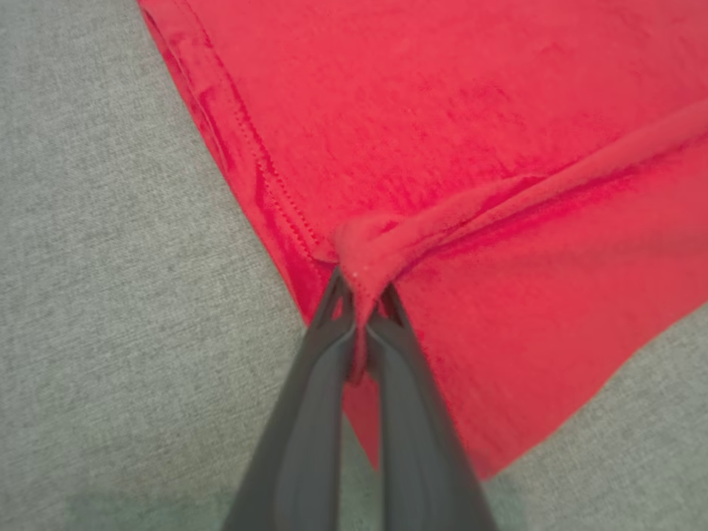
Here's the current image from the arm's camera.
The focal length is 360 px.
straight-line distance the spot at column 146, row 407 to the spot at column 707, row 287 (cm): 20
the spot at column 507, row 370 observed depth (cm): 12
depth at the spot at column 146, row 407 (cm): 11
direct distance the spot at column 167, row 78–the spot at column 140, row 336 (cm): 10
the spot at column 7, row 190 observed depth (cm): 13
